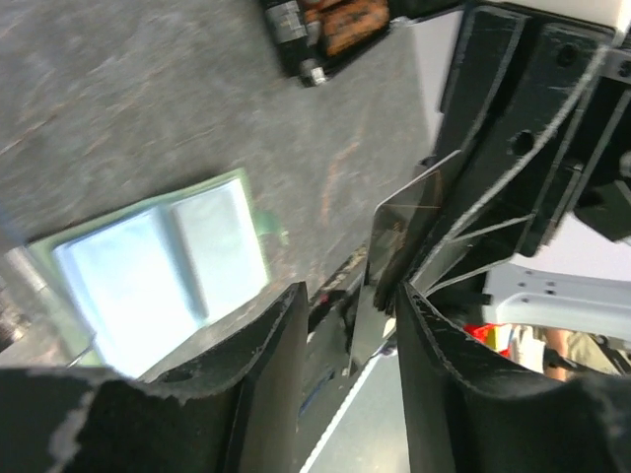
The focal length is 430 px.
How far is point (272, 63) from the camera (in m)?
0.39
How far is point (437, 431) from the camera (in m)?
0.07
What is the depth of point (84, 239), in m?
0.24
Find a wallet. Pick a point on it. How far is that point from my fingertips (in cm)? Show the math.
Where the fingertips would meet: at (351, 291), depth ≈ 14.9 cm
Wallet: at (164, 266), depth ≈ 28.8 cm
Forward = object depth - fingertip depth = 28.8 - 14.9 = 13.9 cm
Right of the fingertips ≈ -12.9 cm
Down from the fingertips ≈ 0.1 cm
Straight-line distance = sqrt(forward^2 + right^2 + down^2) = sqrt(13.9^2 + (-12.9)^2 + 0.1^2) = 19.0 cm
